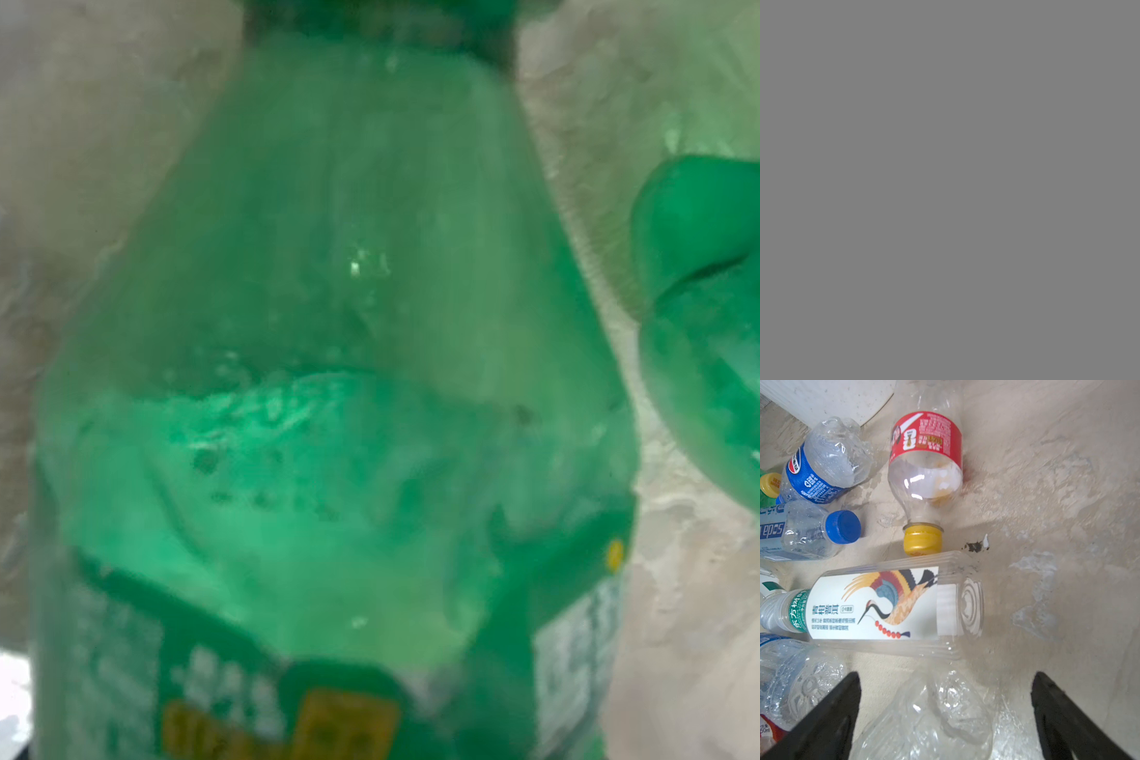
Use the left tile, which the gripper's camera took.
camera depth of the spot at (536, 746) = 0.06 metres
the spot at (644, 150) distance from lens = 0.12 metres
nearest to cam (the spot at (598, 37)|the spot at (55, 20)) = The spot at (55, 20)
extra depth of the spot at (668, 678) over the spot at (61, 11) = 0.09 metres
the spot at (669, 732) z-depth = 0.17 metres
